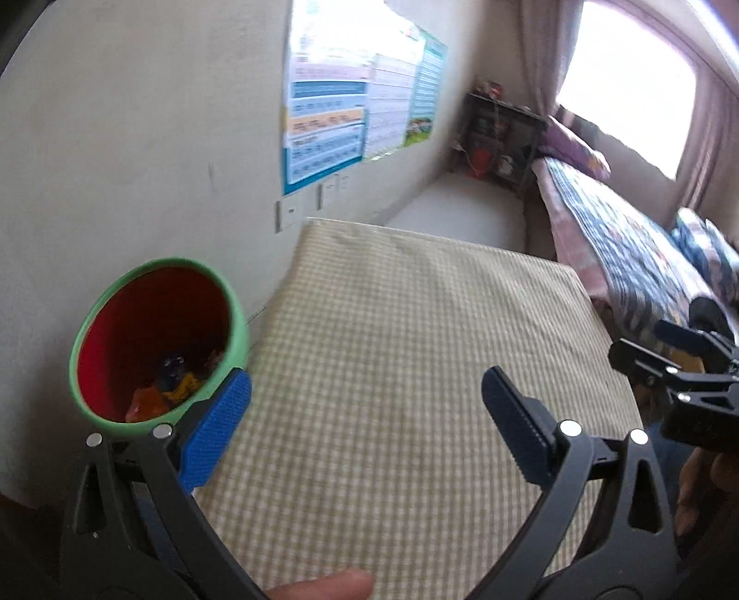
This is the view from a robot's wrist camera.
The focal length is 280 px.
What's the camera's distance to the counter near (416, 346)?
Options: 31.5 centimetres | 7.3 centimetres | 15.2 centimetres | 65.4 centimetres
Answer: 31.5 centimetres
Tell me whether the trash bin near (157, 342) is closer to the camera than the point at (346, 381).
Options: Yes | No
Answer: No
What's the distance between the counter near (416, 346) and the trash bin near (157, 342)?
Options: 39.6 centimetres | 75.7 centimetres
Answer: 39.6 centimetres
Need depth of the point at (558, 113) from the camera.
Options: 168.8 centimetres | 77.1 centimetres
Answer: 168.8 centimetres
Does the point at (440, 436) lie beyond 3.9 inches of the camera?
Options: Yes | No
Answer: Yes
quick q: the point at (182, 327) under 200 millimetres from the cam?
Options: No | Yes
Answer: No
